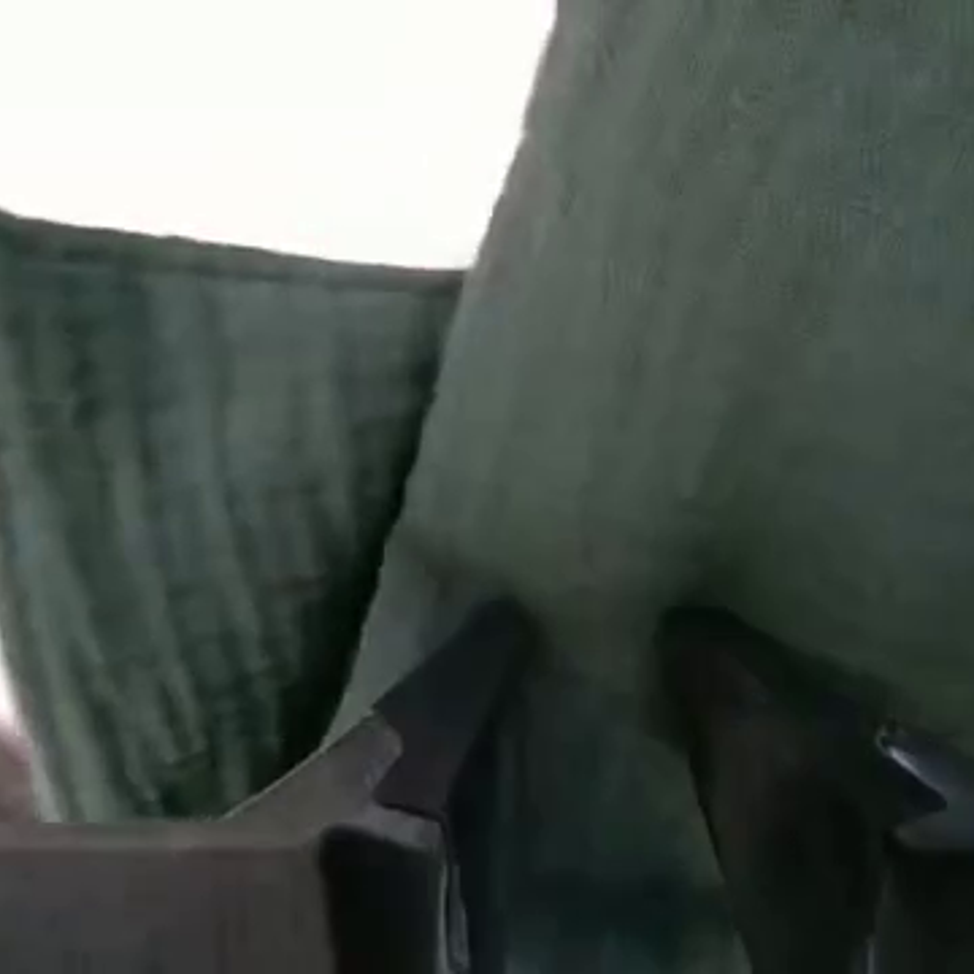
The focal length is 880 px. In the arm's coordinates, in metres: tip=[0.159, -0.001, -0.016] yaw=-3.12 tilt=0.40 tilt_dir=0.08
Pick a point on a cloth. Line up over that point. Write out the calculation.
Cloth: pixel (583, 691)
Where the gripper would land: (602, 647)
Offset right in the image ≈ -0.002 m
Offset up in the image ≈ -0.007 m
Image right, in the arm's axes = (cos(yaw), sin(yaw)) = (cos(-3.12), sin(-3.12)) = (-1.000, -0.022)
Image up, in the arm's axes = (-sin(yaw), cos(yaw)) = (0.022, -1.000)
Move = offset right × image right + offset up × image up = -0.002 × (-1.000, -0.022) + (-0.007) × (0.022, -1.000) = (0.002, 0.007) m
New position = tip + move = (0.159, -0.001) + (0.002, 0.007) = (0.161, 0.006) m
Length of the move = √(0.002² + 0.007²) = 0.007 m
Lined up to begin with (within 0.02 m)? 0.007 < 0.02, so yes
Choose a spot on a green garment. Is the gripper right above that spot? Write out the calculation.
Green garment: pixel (583, 583)
Where the gripper would land: (602, 647)
Offset right in the image ≈ -0.002 m
Offset up in the image ≈ 0.009 m
Image right, in the arm's axes = (cos(yaw), sin(yaw)) = (cos(-3.12), sin(-3.12)) = (-1.000, -0.022)
Image up, in the arm's axes = (-sin(yaw), cos(yaw)) = (0.022, -1.000)
Move = offset right × image right + offset up × image up = -0.002 × (-1.000, -0.022) + 0.009 × (0.022, -1.000) = (0.002, -0.009) m
New position = tip + move = (0.159, -0.001) + (0.002, -0.009) = (0.161, -0.010) m
Length of the move = √(0.002² + (-0.009)²) = 0.009 m
Lined up (within 0.02 m)? 0.009 < 0.02, so yes
